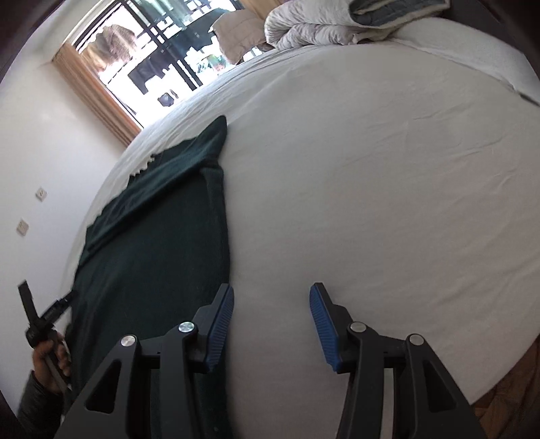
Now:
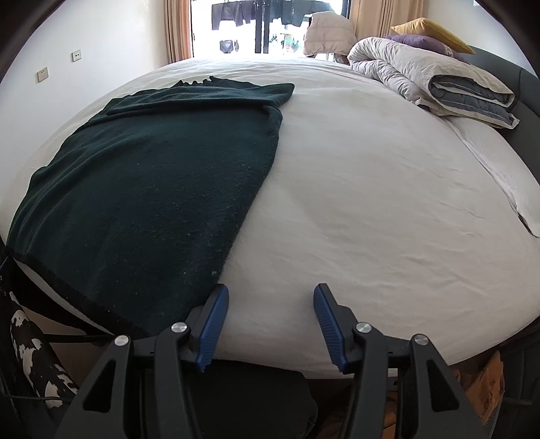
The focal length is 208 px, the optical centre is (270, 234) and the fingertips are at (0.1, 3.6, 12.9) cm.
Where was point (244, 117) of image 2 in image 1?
[189, 197]
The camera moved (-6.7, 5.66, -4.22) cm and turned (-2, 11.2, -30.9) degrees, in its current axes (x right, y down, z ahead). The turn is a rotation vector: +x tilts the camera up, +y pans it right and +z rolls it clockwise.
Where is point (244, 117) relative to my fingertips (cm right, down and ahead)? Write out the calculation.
Same point in image 1: (189, 197)
Lens distortion: noticeable, but triangulation still works here
With the camera's turn undone = (189, 197) rotated by (2, -11.2, 30.9) degrees = (176, 135)
Shift in x = 176 - 244 = -68 px
Pixels from centre = 176 - 270 = -94 px
Depth = (focal length × move right - pixels from centre × move ahead) / shift = (208 × (-6.7) - (-94) × (-4.22)) / (-68) = (-1393.6 - 396.68) / (-68) = -1790.28 / (-68) = 26.3 cm
Right of the camera ≈ -3.7 cm
Down from the camera ≈ -16.9 cm
Offset = (right, down, depth) - fingertips = (-3.7, -16.9, 26.3) - (0.1, 3.6, 12.9) = (-3.8, -20.5, 13.4) cm
If I closed now, would that point be between the fingertips? no
